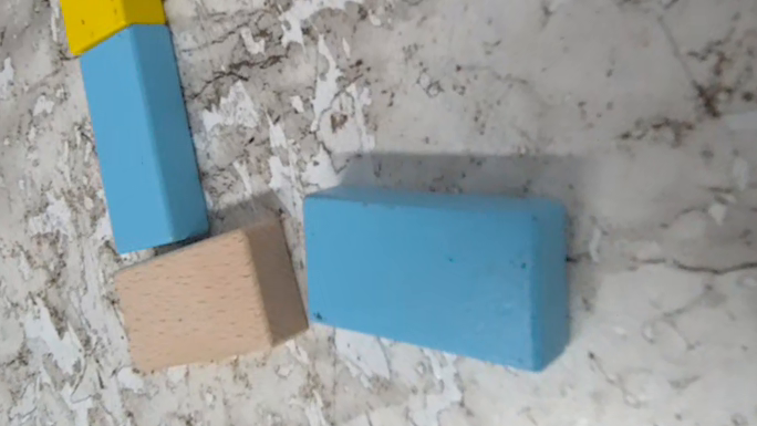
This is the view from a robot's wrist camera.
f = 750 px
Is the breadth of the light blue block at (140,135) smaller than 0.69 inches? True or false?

false

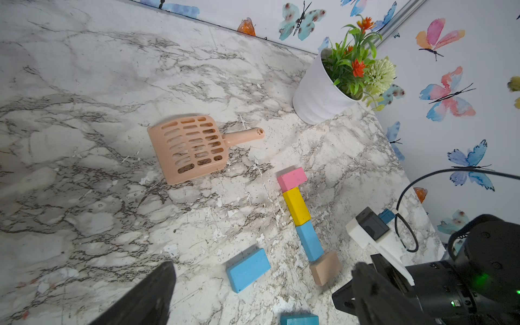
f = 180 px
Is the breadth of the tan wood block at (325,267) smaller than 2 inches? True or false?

true

